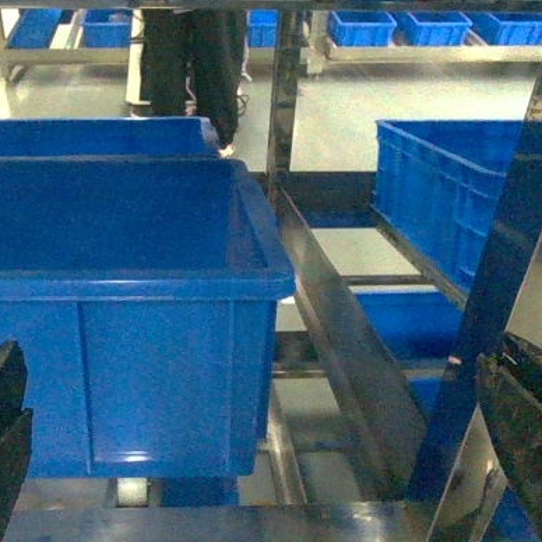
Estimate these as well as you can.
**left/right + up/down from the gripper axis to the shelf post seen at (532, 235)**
The gripper should go 13.4cm right and 6.2cm down.

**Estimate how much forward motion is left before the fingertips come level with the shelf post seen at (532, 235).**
Close to 13.5cm.

